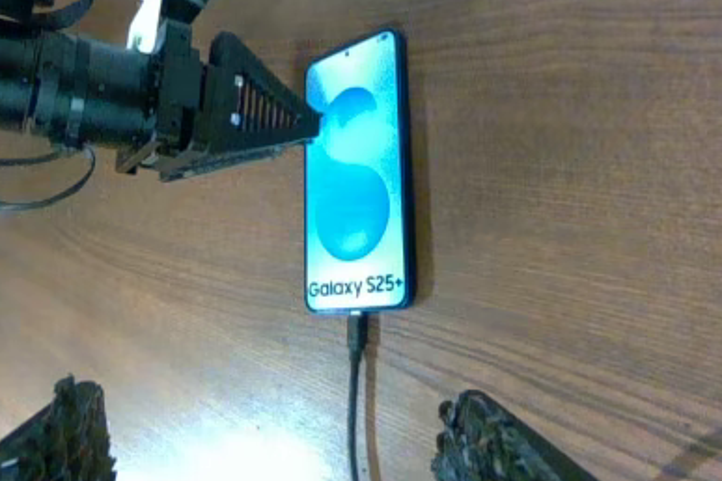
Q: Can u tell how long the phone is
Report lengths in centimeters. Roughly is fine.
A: around 16 centimeters
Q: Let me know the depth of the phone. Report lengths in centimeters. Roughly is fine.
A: around 35 centimeters
